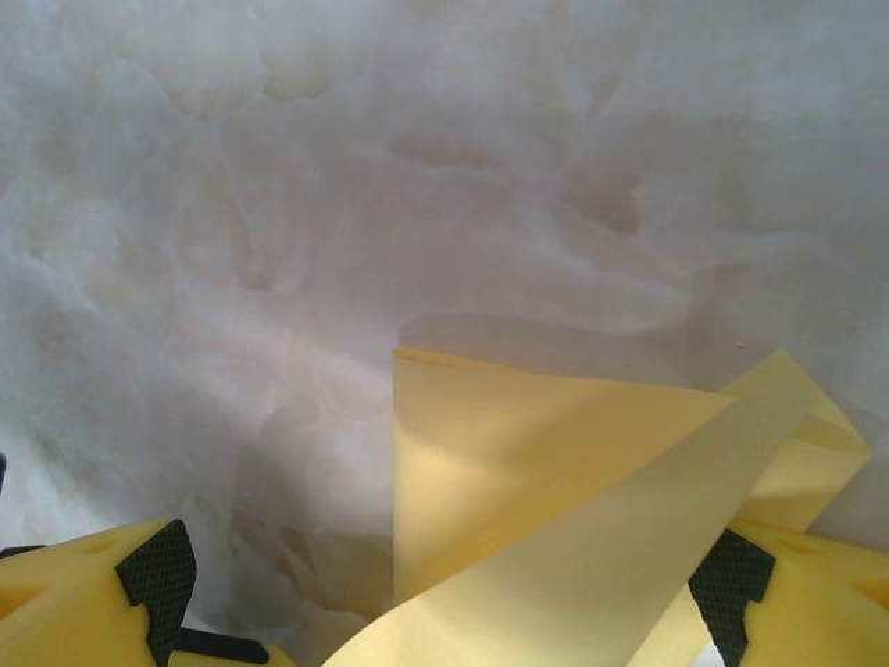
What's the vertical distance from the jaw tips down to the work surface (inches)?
0.8 inches
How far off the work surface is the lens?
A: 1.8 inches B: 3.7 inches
B: 3.7 inches
